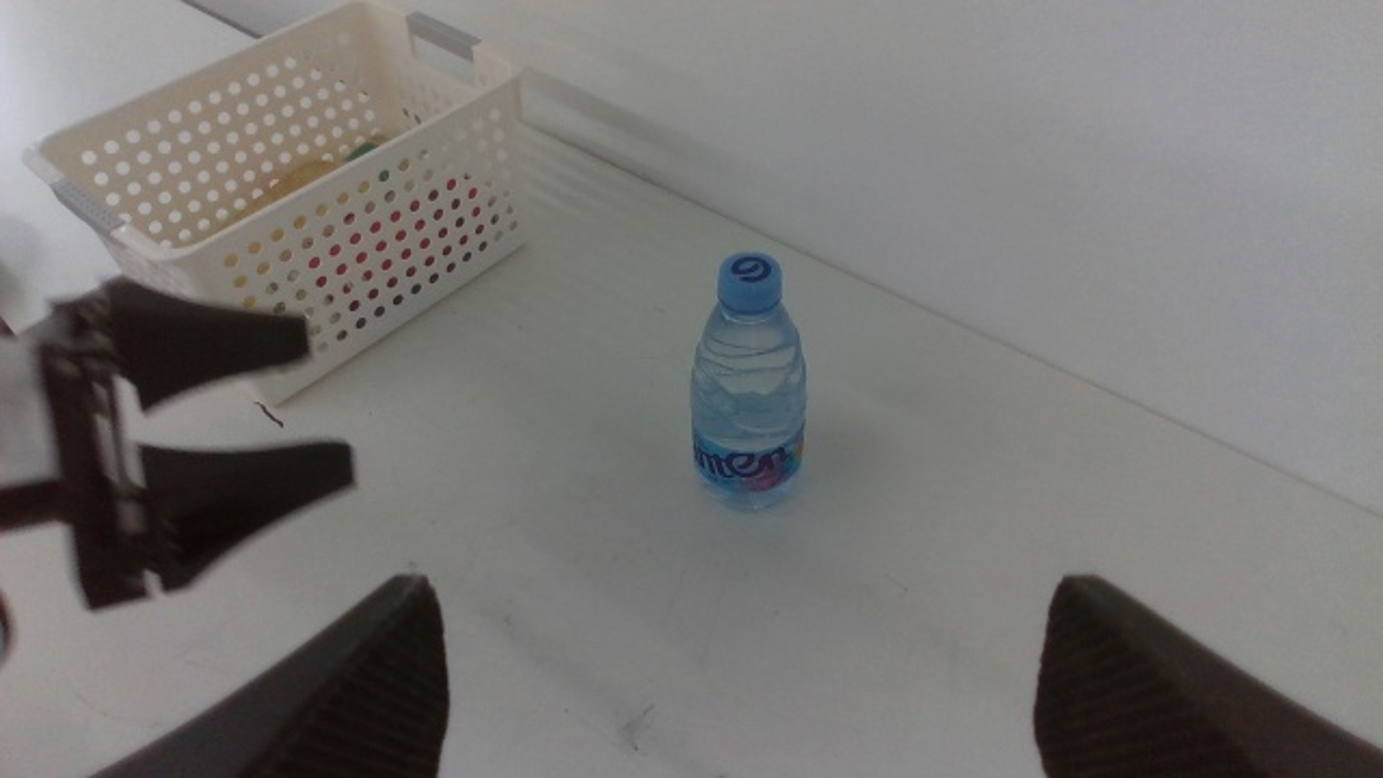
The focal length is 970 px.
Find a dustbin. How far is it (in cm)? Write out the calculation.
Location: (450, 135)
Edges: (230, 57), (404, 320)
Apparent size = √((404 − 230)² + (320 − 57)²) = 315 px
Real size ≈ 21.0 cm
Distance from the camera = focal length × real size ÷ apparent size = 970 × 21.0 ÷ 315 = 64.7 cm
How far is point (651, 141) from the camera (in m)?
0.783
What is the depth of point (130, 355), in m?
0.373
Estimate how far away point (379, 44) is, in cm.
73.6
